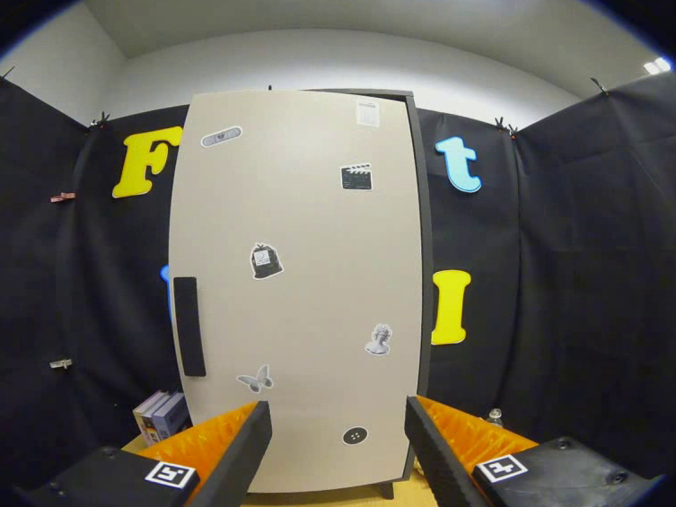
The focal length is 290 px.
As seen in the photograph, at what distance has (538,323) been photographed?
0.875 m

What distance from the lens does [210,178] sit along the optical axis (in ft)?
0.976

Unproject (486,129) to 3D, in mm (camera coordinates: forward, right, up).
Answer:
(1047, 629, 626)

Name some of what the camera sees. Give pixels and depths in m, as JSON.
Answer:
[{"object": "dark vertical handle", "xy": [188, 327], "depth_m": 0.270}, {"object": "tall beige shoe cabinet", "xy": [301, 294], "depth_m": 0.314}]

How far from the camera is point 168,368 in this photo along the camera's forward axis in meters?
0.757

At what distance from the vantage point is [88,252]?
0.727 metres

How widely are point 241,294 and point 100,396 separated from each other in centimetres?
95.6

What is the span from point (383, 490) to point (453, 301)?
0.720 m

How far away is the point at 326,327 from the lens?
0.318 m

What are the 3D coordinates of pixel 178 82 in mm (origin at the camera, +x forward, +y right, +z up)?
(893, -657, 850)

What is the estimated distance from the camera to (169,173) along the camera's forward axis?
0.814 meters

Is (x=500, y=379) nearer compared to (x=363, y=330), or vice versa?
(x=363, y=330)

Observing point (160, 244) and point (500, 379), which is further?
point (500, 379)

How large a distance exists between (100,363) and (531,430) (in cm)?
158.7

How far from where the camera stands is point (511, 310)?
96.3cm

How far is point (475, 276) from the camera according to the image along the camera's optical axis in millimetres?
963

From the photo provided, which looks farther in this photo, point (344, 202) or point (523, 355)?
point (523, 355)

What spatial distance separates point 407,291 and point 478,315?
758mm
